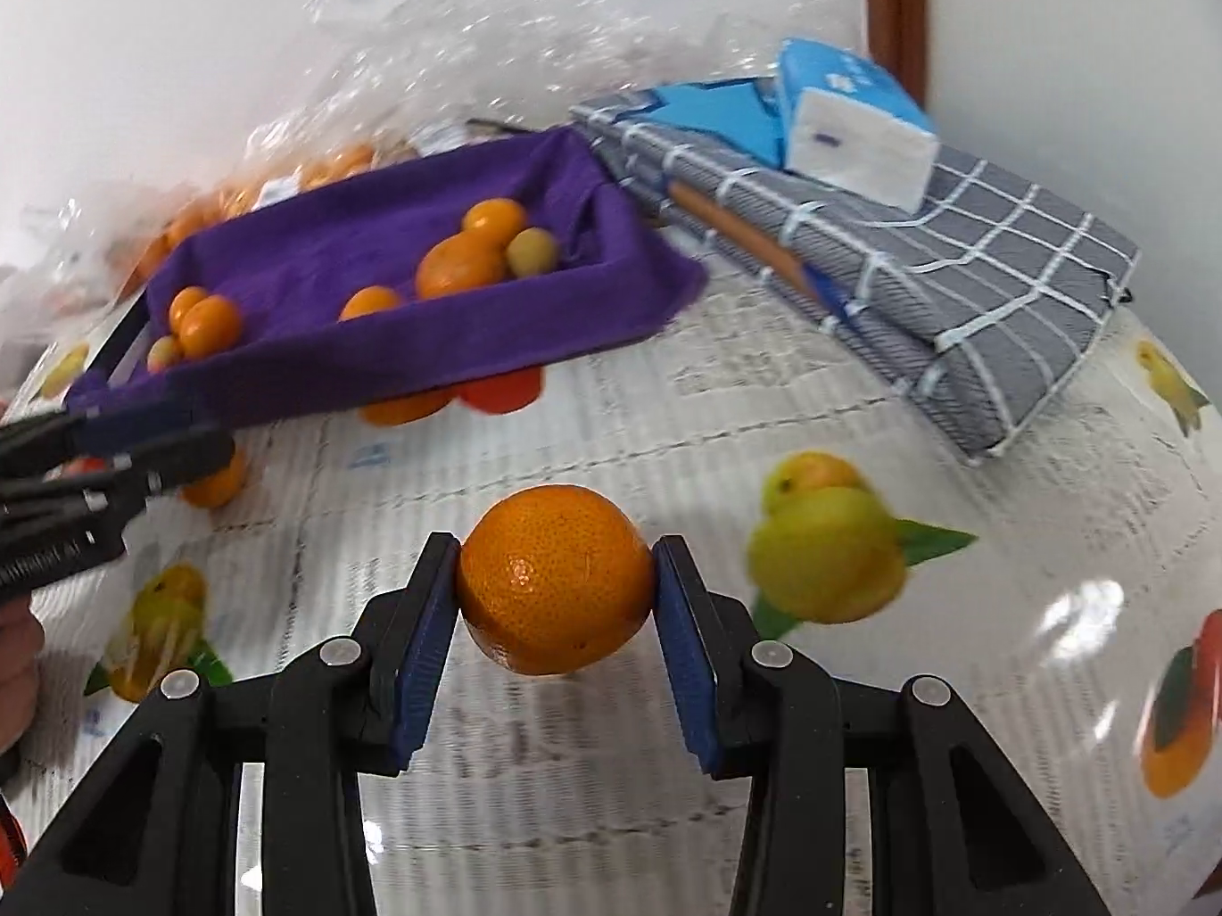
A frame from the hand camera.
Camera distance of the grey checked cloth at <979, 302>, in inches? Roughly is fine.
7 inches

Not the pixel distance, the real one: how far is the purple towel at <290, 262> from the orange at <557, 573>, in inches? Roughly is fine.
13 inches

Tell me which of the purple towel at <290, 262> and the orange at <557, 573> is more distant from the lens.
The purple towel

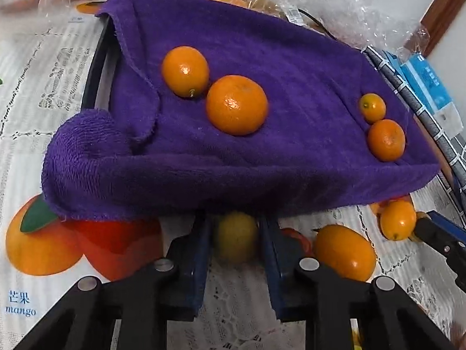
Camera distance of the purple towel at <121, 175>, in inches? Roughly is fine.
3 inches

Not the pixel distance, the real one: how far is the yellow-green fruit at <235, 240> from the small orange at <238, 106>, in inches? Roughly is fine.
3 inches

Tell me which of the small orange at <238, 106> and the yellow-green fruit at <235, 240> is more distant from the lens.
The small orange

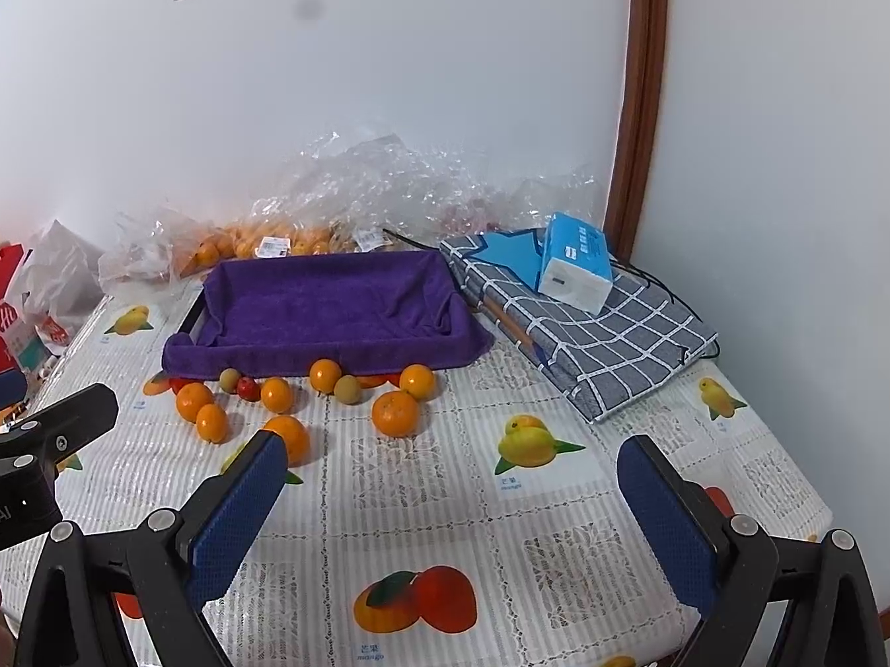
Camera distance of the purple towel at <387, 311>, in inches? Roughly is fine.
19 inches

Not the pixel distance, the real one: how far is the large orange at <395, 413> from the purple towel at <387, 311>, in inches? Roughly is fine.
7 inches

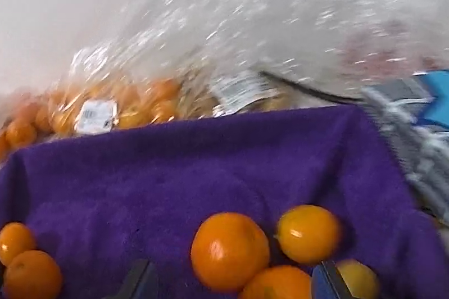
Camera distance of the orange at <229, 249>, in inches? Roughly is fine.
6 inches

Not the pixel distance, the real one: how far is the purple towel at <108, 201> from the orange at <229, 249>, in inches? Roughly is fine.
6 inches

